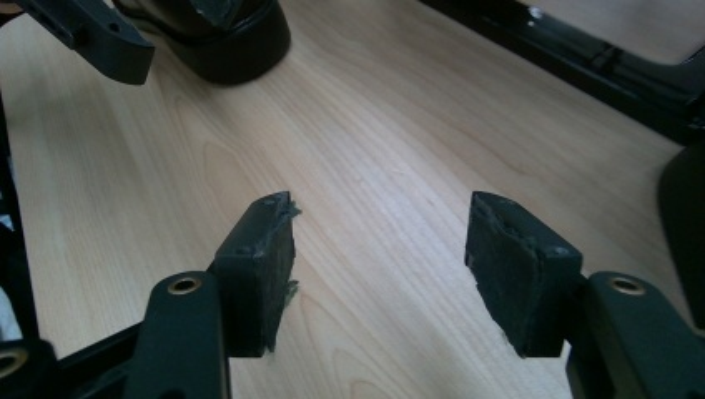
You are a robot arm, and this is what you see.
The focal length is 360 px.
What's the depth of the black shoe located at (228,39) in this frame? [inches]
9.3 inches from the camera.
How far off is the spot at pixel (180,283) from whoever took this picture? [inches]
2.8 inches, roughly.
The spot at pixel (453,157): more than 6 inches from the lens or not?
Yes.
How far is the spot at pixel (453,157) located from the black shoe located at (228,39)? [inches]
Just about 6.4 inches.
If I'm looking through this camera, how far away is the spot at pixel (253,107)? [inches]
Roughly 9.8 inches.
